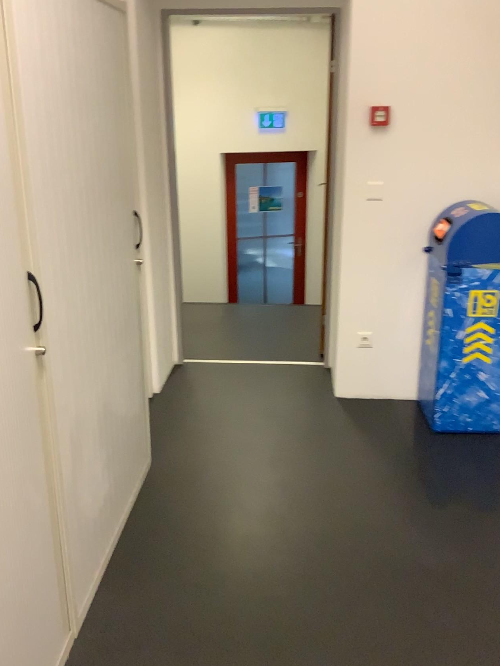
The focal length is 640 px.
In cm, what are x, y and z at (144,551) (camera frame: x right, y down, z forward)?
(-38, 79, 232)

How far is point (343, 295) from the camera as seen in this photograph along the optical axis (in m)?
3.34

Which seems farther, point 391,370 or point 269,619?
point 391,370

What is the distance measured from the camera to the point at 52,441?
1702 millimetres

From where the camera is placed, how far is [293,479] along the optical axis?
2762 mm

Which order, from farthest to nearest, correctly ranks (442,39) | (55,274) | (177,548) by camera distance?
(442,39) > (177,548) > (55,274)

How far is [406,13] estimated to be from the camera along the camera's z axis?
113 inches

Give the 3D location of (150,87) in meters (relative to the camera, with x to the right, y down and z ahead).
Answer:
(-0.49, -1.22, 3.14)

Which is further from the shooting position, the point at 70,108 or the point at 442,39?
the point at 442,39

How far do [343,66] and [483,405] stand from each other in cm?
183

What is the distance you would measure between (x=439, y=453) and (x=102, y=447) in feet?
5.23

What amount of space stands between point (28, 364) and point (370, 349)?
7.40ft

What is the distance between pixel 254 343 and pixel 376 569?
7.36 ft

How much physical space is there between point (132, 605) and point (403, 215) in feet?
7.11

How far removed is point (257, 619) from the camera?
79.5 inches

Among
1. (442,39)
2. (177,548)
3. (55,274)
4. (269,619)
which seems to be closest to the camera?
(55,274)

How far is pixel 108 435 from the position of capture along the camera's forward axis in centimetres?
225

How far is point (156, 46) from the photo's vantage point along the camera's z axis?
10.6ft

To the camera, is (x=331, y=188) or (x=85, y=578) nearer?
(x=85, y=578)

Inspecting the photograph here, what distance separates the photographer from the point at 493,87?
2.94 m

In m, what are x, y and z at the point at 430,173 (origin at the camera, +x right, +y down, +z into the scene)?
(0.89, -0.78, 3.10)

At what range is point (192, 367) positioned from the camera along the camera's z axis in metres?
3.97

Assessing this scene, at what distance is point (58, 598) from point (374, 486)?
1.40 m
